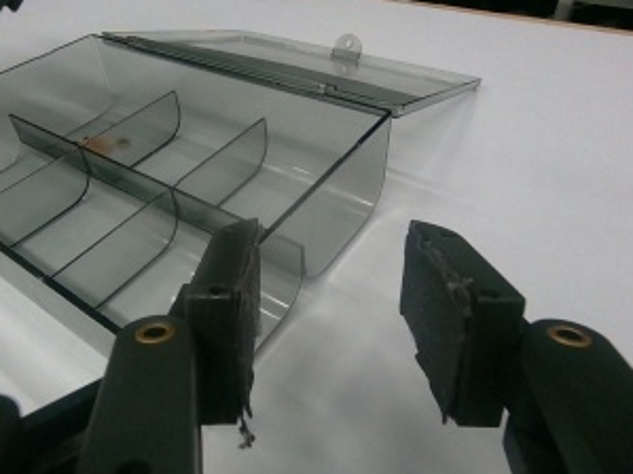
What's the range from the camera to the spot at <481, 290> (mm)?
74 millimetres, roughly.
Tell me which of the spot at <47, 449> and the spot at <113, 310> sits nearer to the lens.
That's the spot at <47, 449>.
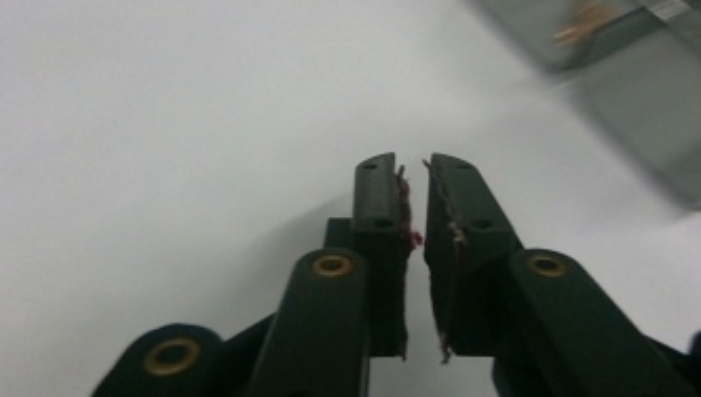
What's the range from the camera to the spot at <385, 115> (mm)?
153 millimetres, roughly.
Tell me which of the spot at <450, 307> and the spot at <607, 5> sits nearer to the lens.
That's the spot at <450, 307>.
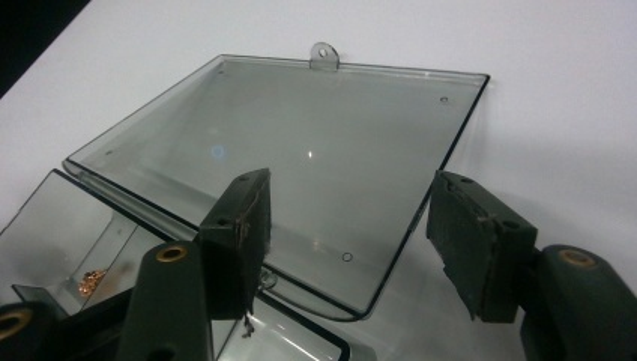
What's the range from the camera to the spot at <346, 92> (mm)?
182 millimetres, roughly.
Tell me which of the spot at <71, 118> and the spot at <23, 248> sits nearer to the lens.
That's the spot at <23, 248>.
